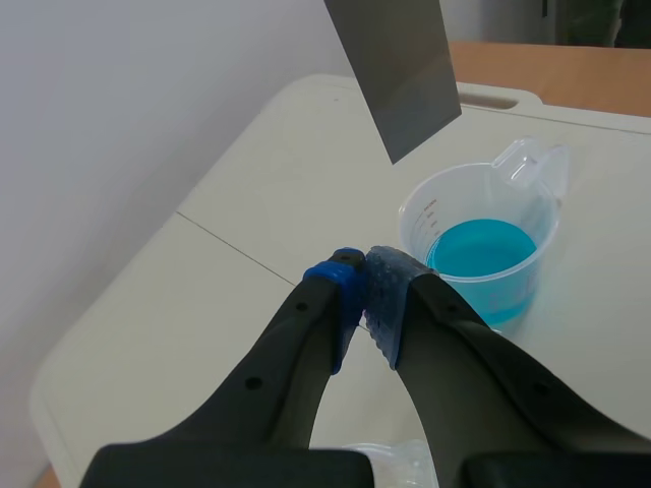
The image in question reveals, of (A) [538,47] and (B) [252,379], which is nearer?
(B) [252,379]

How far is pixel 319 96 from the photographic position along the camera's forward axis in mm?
521

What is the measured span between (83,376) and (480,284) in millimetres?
416

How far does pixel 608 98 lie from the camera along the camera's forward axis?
598 millimetres

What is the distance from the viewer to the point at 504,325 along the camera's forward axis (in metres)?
0.282

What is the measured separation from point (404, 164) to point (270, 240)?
6.23 inches

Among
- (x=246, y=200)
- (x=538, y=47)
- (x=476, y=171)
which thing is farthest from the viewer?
(x=538, y=47)

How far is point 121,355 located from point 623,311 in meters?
0.447

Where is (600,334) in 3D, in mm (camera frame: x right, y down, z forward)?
(175, 53, 255)

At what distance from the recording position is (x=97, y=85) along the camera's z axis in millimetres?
527

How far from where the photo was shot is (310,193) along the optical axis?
434 millimetres

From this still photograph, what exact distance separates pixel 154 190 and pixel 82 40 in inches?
8.60

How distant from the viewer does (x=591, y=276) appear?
27.6 cm

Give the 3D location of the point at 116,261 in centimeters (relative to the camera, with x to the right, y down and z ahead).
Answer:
(-33.5, 1.5, 62.6)

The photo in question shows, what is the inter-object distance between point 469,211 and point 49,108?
0.521m

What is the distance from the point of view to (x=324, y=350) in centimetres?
9.8

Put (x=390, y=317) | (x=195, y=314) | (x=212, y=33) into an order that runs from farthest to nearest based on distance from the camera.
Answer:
(x=212, y=33) → (x=195, y=314) → (x=390, y=317)

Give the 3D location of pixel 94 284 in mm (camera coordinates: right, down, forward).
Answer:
(-363, 49, 613)

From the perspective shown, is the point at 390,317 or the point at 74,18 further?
the point at 74,18

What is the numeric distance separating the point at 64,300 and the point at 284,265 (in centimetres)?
40.4

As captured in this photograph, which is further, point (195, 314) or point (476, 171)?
point (195, 314)

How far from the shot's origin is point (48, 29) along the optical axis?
473 mm

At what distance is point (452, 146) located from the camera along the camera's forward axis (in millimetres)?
389
